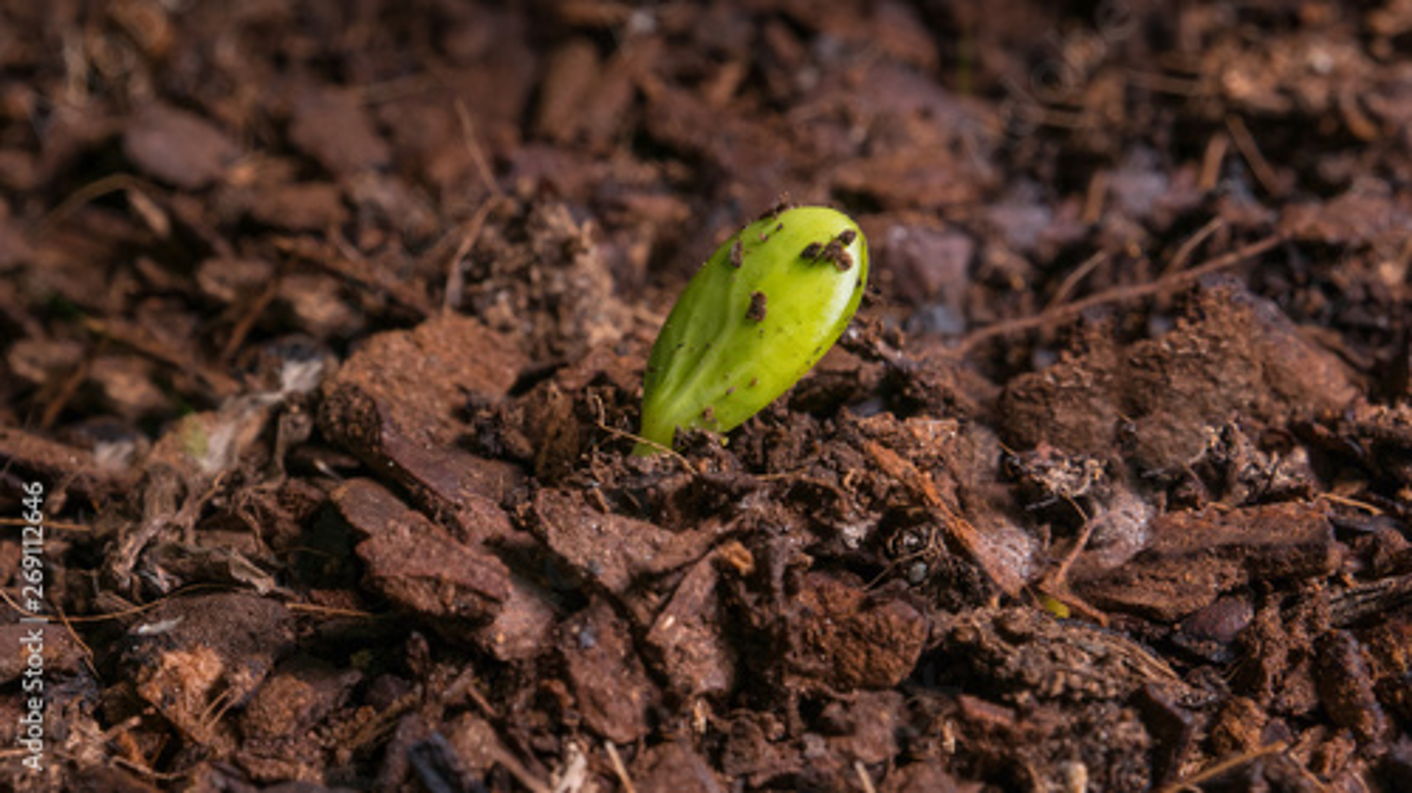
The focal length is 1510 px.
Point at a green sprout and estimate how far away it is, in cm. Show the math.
Pixel: (752, 323)
Endpoints: (633, 452), (848, 218)
Size in pixels = sqrt((848 - 633)^2 + (452 - 218)^2) = 318 px
Real size ≈ 2.1 cm
Depth = focal length * real size / size in pixels = 1510 * 2.1 / 318 = 10.0 cm
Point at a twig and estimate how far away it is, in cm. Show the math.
Pixel: (1114, 297)
Endpoints: (953, 348), (1283, 241)
Size in pixels = sqrt((1283 - 953)^2 + (348 - 241)^2) = 347 px
Real size ≈ 2.9 cm
Depth = focal length * real size / size in pixels = 1510 * 2.9 / 347 = 12.6 cm
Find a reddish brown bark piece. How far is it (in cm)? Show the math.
Pixel: (1179, 385)
Endpoints: (1003, 421), (1331, 354)
Size in pixels = sqrt((1331 - 1003)^2 + (421 - 354)^2) = 335 px
Real size ≈ 2.5 cm
Depth = focal length * real size / size in pixels = 1510 * 2.5 / 335 = 11.3 cm
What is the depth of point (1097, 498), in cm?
10.5
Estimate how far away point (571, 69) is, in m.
0.161
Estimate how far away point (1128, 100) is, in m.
0.155
